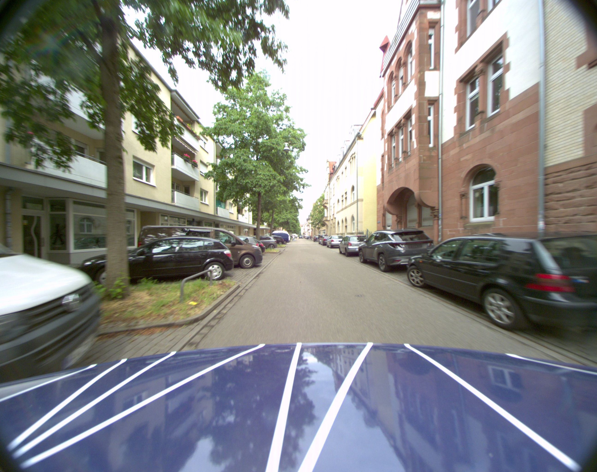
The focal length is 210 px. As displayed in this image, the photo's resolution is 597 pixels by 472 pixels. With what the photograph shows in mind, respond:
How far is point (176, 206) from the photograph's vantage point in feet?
51.6

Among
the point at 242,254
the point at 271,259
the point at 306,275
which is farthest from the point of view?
the point at 271,259

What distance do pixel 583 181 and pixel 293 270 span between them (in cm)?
901

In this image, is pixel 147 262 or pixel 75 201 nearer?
pixel 147 262

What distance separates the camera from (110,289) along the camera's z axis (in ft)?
12.9

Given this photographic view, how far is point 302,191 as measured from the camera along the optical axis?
2867 centimetres

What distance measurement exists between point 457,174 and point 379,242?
4289 millimetres

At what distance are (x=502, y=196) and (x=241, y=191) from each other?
14.0 meters

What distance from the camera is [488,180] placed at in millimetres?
9334

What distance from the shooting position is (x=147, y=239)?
26.0ft

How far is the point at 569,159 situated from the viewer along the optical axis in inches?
201

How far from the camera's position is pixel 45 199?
8.46 metres

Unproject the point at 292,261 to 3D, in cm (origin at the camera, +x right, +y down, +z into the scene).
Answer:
(-47, 144, 1330)

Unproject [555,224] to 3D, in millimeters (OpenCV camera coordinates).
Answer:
(6576, -350, 5388)

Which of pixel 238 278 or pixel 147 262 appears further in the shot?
pixel 238 278

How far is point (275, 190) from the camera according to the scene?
14.7m

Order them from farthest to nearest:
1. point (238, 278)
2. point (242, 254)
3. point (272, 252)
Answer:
1. point (272, 252)
2. point (242, 254)
3. point (238, 278)

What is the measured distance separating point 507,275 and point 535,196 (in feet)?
15.9

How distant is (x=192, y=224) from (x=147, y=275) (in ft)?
48.4

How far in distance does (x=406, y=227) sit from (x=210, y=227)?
19109 millimetres

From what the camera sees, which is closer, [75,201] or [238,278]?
[238,278]

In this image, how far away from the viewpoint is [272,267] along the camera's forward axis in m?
10.7

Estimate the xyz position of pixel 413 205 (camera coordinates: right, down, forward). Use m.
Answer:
(6.85, -1.97, 12.65)
